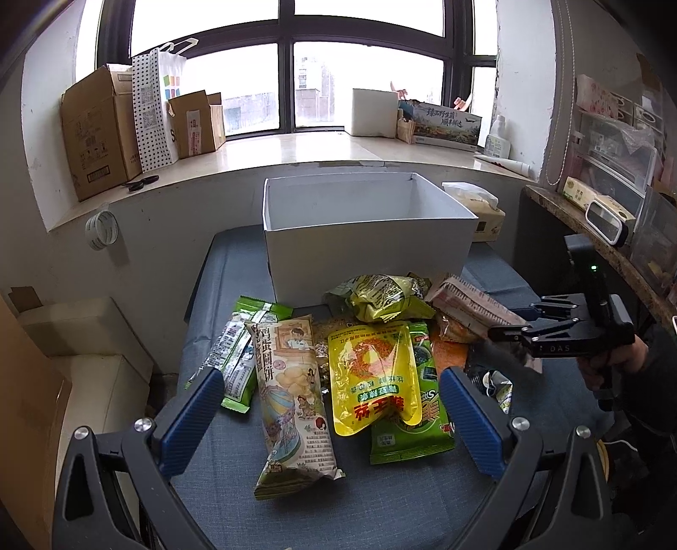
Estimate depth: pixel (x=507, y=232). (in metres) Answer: 0.685 m
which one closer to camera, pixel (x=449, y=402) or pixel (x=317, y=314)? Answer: pixel (x=449, y=402)
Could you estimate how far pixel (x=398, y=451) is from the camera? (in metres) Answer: 0.196 m
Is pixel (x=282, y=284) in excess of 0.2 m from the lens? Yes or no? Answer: yes
